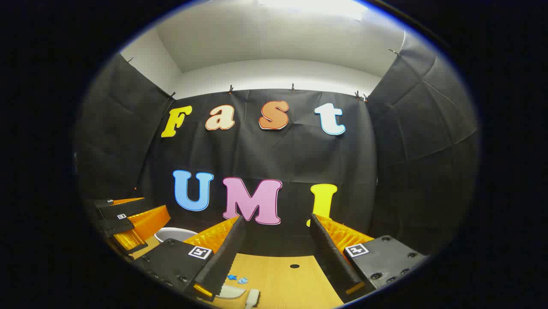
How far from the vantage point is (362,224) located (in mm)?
570

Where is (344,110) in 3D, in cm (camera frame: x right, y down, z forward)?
(51.2, -39.2, 85.5)

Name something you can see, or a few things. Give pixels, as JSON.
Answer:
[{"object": "garbage bin", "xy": [171, 234]}, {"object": "dustpan", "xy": [231, 292]}]

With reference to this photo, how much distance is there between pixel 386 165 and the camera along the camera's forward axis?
1.836 ft

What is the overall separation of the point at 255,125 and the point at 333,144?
511 millimetres

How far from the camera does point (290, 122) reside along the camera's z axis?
33.68 inches

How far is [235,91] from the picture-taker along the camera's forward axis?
1.10 meters

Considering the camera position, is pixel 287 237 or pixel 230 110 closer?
pixel 287 237

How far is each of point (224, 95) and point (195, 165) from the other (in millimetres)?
774

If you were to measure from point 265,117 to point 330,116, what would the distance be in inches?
17.65

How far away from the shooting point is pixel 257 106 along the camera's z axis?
967 millimetres

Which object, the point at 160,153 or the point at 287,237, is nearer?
the point at 287,237

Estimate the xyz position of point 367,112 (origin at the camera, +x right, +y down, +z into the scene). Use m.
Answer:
(0.689, -0.383, 0.790)

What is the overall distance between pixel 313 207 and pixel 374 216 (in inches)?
14.75

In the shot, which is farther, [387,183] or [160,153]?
[160,153]

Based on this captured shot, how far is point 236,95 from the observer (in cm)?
106.8

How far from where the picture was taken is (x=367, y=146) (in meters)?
0.71

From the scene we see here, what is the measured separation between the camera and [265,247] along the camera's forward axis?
59.1 cm
